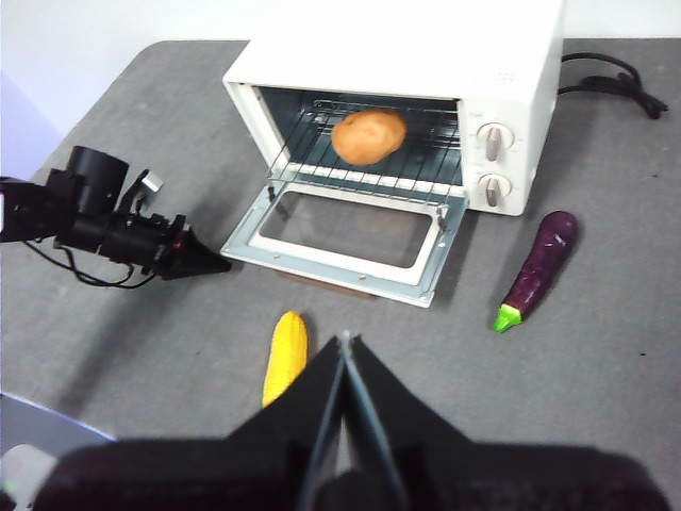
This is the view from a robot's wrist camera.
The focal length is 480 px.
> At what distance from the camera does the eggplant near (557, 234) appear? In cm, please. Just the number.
54.3
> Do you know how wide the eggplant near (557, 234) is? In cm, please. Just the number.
3.5
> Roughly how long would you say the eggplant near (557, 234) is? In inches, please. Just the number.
6.0
